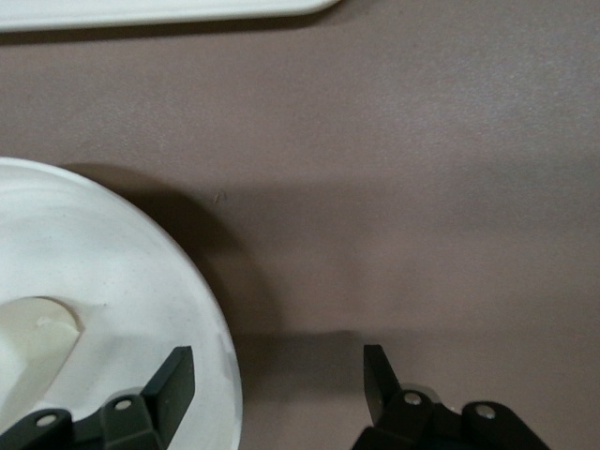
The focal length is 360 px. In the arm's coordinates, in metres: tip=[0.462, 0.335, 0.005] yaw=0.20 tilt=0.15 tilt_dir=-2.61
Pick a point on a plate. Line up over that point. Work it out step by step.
Plate: at (80, 247)
Spot straight below the gripper: (282, 348)
Offset right in the image: about -0.092 m
Offset up in the image: about 0.050 m
Image right, in the arm's axes = (cos(yaw), sin(yaw)) = (cos(0.20), sin(0.20)) = (0.980, 0.199)
Image up, in the arm's axes = (-sin(yaw), cos(yaw)) = (-0.199, 0.980)
Move = offset right * image right + offset up * image up = -0.092 * (0.980, 0.199) + 0.050 * (-0.199, 0.980) = (-0.100, 0.031) m
New position = tip + move = (0.462, 0.335) + (-0.100, 0.031) = (0.362, 0.366) m
Length of the move = sqrt((-0.100)^2 + 0.031^2) = 0.105 m
Lined up already (within 0.02 m)? 0.105 >= 0.02, so no
